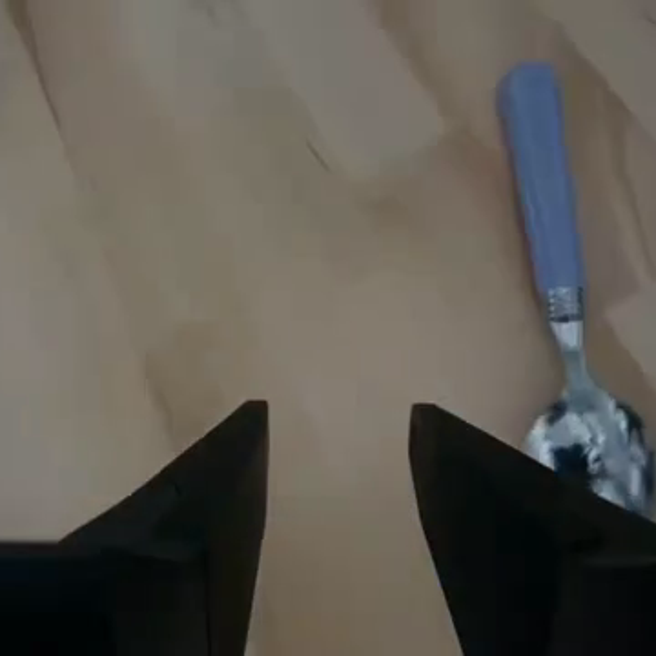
Input: Is the pixel column number of the iridescent spoon at 585,440 lower than that of the image's centre column?
Output: no
Input: If the photo is trimmed a little at a time from the bottom, which of the iridescent spoon at 585,440 or the lavender handle at 529,90 gets cut off first?
Output: the iridescent spoon
